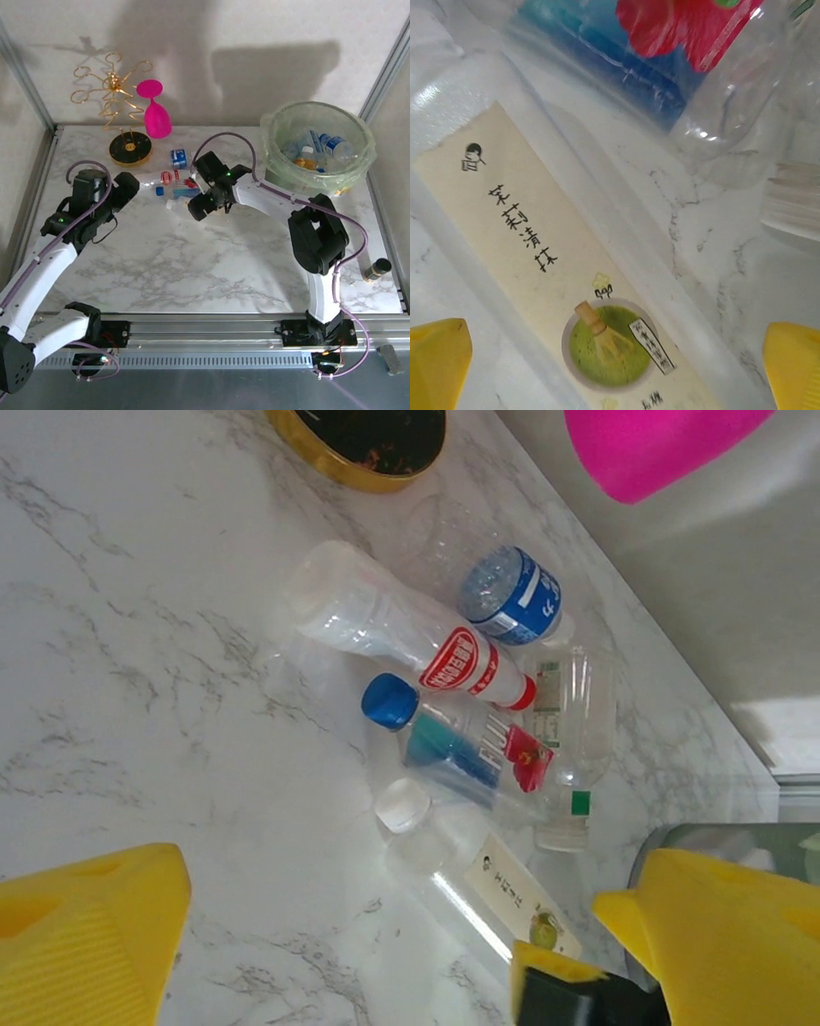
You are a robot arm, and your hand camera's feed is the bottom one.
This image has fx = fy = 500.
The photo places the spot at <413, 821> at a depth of 29.5cm.
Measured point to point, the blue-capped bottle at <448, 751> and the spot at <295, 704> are 9.8cm apart.
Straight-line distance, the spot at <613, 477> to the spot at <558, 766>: 20.3cm.
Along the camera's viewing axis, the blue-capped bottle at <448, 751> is 31.0cm out.
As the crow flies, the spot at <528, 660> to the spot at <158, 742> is 28.7cm.
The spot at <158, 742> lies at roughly 25.3cm from the camera.
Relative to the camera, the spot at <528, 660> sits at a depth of 41.9cm.
